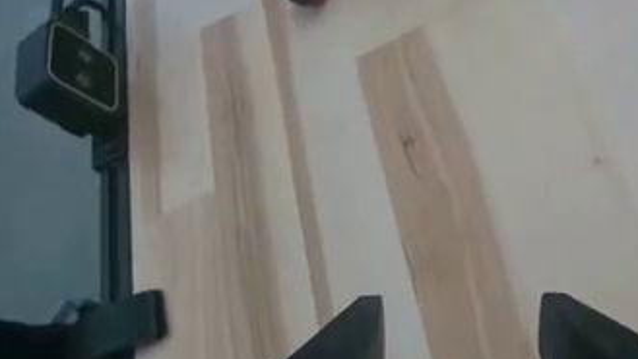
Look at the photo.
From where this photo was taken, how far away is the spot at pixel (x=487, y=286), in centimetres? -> 23.2 centimetres
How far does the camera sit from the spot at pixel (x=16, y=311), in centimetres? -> 163.6 centimetres
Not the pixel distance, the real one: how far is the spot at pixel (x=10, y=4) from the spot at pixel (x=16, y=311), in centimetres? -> 121.6 centimetres
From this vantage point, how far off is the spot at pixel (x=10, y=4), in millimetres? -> 2359 millimetres
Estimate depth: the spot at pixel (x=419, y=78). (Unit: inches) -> 11.4 inches
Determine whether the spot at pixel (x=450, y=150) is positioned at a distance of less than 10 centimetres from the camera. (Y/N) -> N
